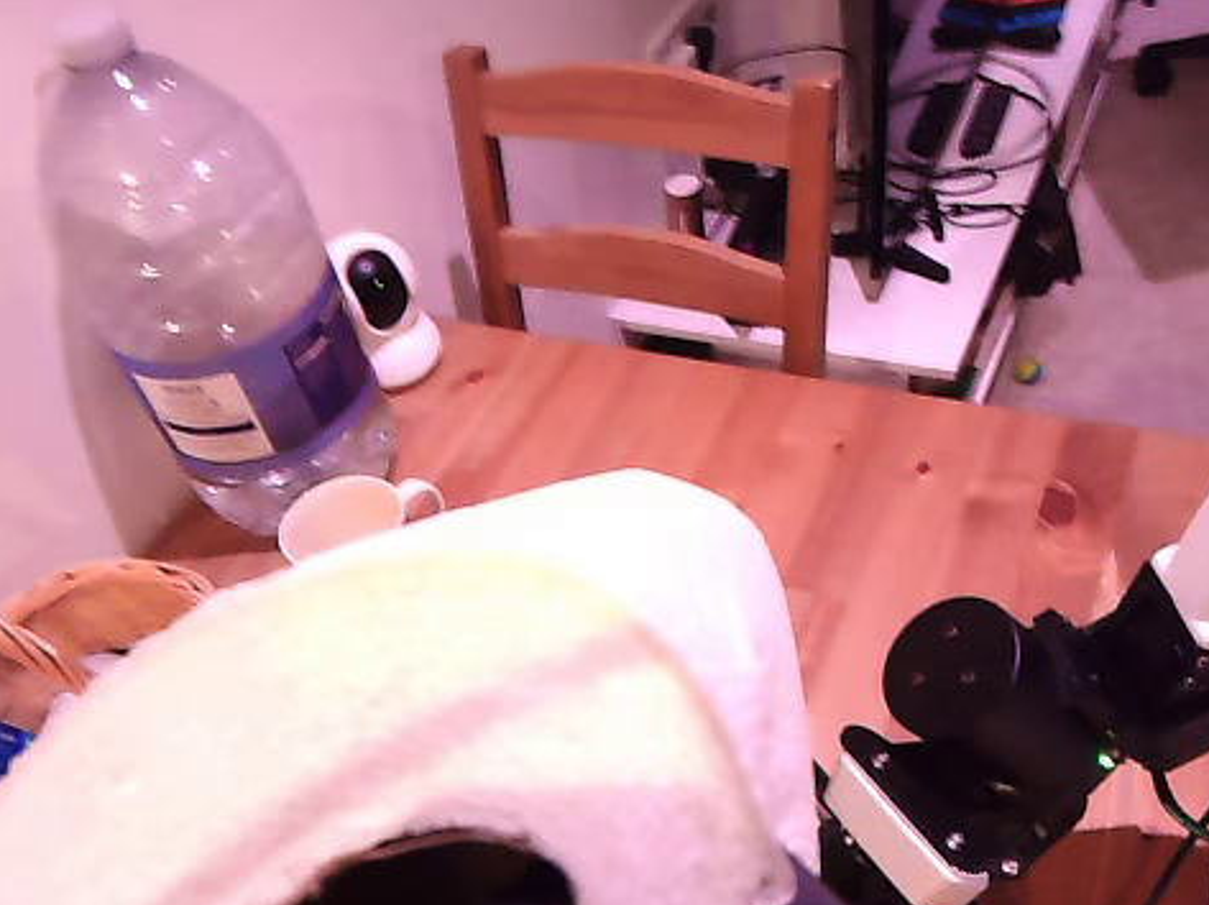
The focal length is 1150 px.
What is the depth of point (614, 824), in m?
0.10
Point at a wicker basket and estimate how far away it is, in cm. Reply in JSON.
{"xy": [24, 653], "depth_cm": 51.7}
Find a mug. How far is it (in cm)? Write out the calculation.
Pixel: (346, 507)
Opposite edges: (279, 532), (427, 481)
Span in pixels = √((427 − 279)² + (532 − 481)²) = 157 px
Real span ≈ 10.2 cm
Depth = focal length × real span / span in pixels = 1150 × 10.2 / 157 = 74.7 cm
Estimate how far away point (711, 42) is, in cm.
153.6
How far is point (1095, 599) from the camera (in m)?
0.70
